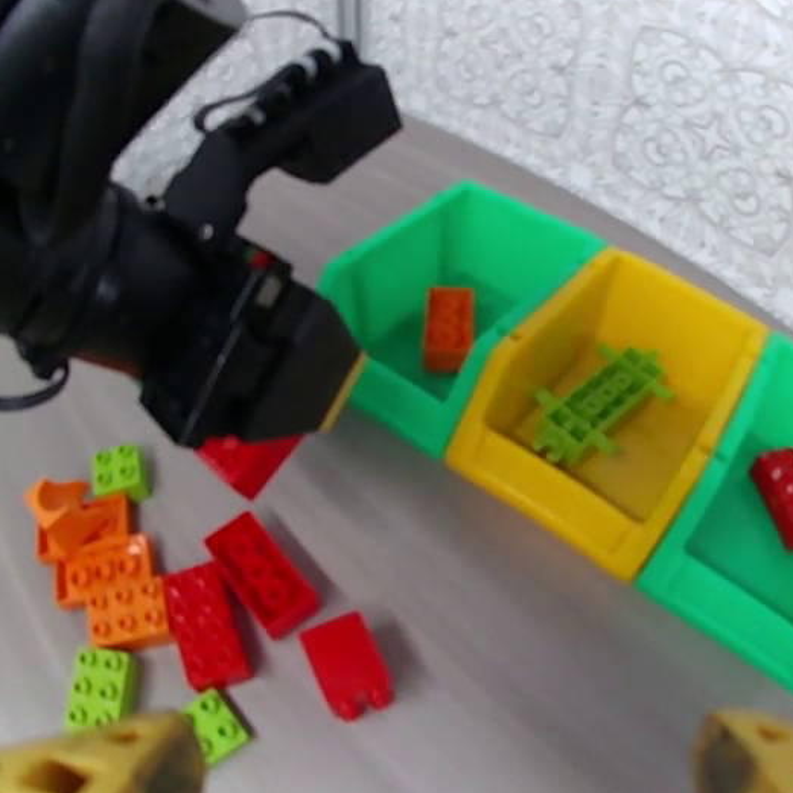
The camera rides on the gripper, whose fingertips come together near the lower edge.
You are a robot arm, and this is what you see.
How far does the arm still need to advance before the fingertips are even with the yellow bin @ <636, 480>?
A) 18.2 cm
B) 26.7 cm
B) 26.7 cm
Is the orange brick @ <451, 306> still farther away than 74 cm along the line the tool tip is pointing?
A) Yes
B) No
B) No
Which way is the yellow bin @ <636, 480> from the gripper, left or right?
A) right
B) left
A) right
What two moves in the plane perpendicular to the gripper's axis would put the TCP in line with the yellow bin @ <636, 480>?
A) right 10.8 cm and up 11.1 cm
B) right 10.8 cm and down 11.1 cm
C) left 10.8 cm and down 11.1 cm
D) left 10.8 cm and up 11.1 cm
B) right 10.8 cm and down 11.1 cm
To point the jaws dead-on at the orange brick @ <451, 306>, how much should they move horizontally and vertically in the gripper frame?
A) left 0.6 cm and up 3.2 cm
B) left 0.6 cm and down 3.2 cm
B) left 0.6 cm and down 3.2 cm
